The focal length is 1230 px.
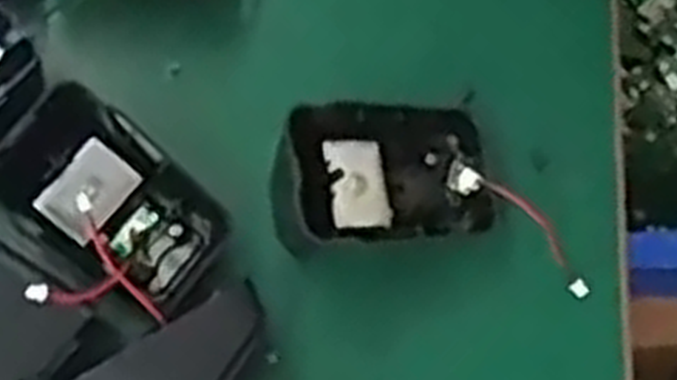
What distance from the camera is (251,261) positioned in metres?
0.386

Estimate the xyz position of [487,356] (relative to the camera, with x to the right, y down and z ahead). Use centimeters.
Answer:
(4.7, 5.2, 38.5)

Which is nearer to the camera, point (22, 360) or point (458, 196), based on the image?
point (22, 360)

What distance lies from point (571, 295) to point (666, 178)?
320 millimetres

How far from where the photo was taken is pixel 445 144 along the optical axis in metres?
0.393

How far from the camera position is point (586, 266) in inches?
15.50

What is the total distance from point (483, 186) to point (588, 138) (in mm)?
45

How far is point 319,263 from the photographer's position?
0.388 metres

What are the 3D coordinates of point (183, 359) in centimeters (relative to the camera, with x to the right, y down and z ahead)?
(-4.4, 4.8, 34.6)

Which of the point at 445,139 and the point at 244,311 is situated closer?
the point at 244,311

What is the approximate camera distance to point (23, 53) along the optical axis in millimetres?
367

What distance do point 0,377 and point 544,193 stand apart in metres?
0.180

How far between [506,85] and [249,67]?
0.086 metres

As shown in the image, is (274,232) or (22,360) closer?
(22,360)

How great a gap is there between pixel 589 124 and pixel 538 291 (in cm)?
6.1

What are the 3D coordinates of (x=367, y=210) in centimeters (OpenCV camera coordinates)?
(0.9, 0.6, 38.0)

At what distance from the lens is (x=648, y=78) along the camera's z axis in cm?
70.3

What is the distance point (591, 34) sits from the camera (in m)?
0.415

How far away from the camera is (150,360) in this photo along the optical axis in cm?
34.2

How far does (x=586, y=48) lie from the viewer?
0.414 meters

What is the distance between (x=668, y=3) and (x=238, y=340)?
18.70 inches
